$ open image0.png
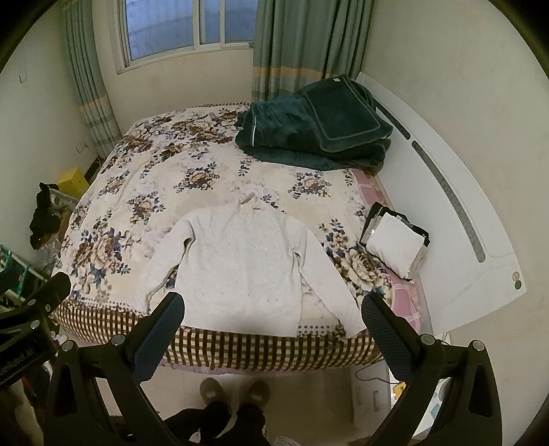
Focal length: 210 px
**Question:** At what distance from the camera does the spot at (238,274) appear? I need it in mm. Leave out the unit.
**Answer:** 698

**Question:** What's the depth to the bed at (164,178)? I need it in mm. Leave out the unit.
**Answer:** 957

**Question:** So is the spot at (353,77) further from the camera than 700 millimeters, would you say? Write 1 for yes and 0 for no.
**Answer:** 1

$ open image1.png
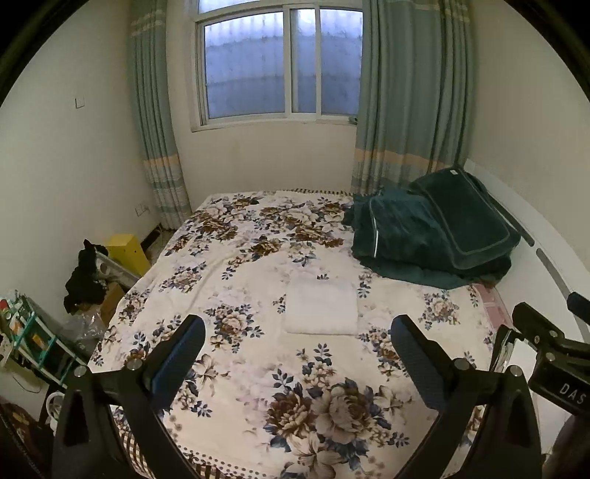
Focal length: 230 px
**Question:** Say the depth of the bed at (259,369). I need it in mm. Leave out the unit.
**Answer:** 612

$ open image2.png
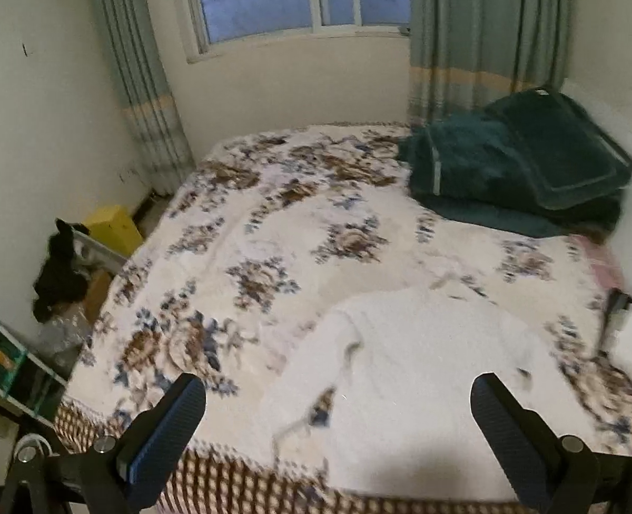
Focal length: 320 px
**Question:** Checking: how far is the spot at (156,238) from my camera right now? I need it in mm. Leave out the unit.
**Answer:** 1122

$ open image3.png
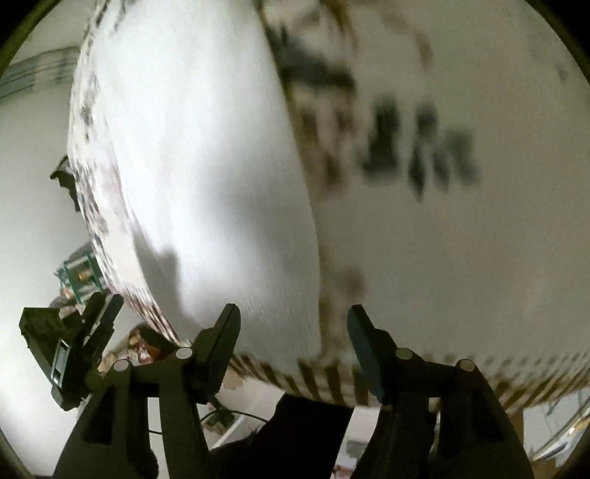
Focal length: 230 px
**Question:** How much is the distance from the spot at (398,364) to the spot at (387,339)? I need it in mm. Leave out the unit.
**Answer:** 14

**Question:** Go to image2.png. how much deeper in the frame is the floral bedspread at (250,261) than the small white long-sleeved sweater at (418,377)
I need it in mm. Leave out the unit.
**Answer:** 335

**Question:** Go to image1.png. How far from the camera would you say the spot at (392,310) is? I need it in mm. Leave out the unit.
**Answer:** 772

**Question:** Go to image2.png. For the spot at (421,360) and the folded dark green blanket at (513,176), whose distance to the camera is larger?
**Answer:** folded dark green blanket at (513,176)

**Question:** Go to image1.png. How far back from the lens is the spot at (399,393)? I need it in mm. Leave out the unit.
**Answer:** 526

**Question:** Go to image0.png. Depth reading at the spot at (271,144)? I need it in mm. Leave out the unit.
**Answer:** 1003

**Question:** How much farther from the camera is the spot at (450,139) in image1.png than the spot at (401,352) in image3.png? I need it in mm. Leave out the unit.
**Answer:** 1069

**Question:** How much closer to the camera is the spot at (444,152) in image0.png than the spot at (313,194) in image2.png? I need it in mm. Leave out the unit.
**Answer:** 540

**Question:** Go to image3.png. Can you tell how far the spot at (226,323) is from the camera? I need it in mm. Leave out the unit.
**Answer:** 94

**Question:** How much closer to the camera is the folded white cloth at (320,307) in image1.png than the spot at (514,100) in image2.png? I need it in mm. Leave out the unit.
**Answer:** 243

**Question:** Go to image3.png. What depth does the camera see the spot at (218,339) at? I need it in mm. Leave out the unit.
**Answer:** 84

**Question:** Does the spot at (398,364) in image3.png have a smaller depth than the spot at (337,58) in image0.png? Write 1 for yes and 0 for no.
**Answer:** 1

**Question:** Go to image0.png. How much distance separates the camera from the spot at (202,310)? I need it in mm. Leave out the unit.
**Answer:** 620

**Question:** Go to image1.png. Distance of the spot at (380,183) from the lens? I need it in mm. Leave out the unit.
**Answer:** 1504

